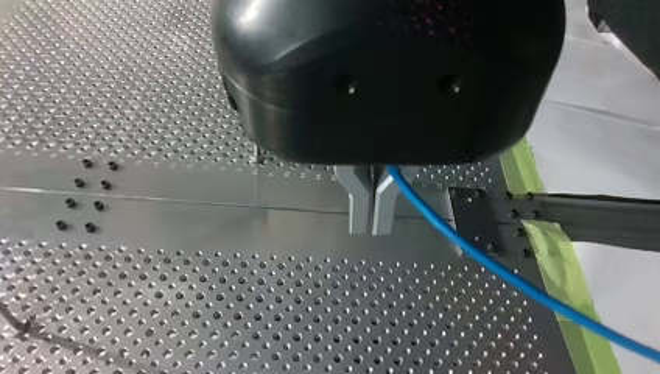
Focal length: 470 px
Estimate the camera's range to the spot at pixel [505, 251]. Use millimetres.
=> Looks like 566 millimetres.
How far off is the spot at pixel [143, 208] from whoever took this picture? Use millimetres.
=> 540 millimetres, roughly.
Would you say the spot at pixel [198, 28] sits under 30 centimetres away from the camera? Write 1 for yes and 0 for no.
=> 0
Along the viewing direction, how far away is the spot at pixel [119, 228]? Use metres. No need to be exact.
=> About 0.52 metres from the camera.
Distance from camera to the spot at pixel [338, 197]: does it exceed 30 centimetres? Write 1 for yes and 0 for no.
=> 1
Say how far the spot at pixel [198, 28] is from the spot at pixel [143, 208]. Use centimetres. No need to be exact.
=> Best guess: 36 centimetres.
